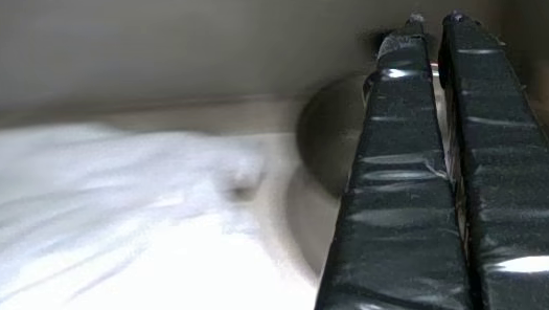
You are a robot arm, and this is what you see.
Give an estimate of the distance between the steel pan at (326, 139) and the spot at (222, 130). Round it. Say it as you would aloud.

Fourteen centimetres.

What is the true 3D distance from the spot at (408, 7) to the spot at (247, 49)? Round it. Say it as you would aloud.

Eighteen centimetres.

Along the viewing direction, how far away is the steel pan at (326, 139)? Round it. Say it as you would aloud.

Sixty-five centimetres.

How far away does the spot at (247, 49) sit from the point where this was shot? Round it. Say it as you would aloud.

Seventy-four centimetres.

